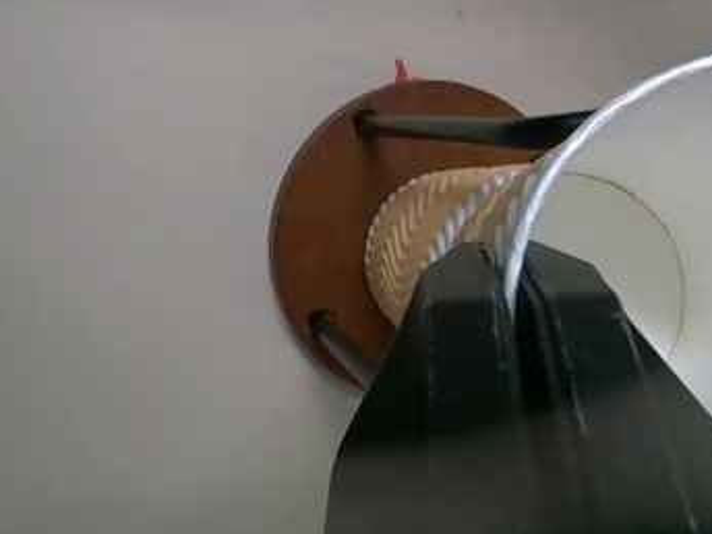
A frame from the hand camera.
Looking through the camera, pixel column 143, row 243 is about 244 millimeters away.
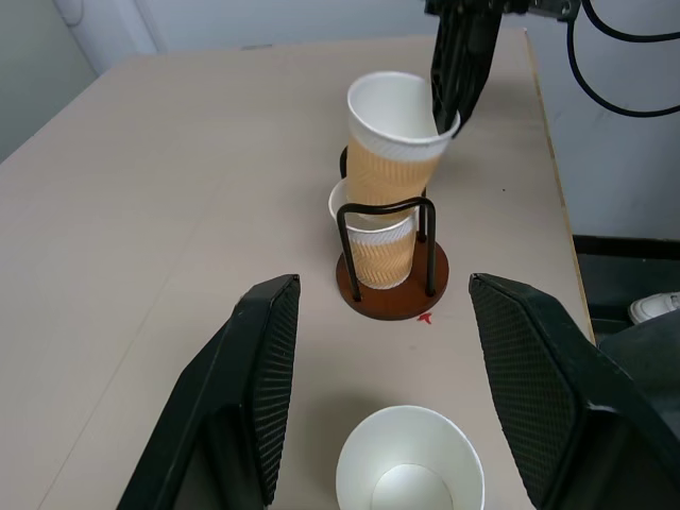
Looking through the camera, pixel column 574, row 449 is about 61 millimeters away.
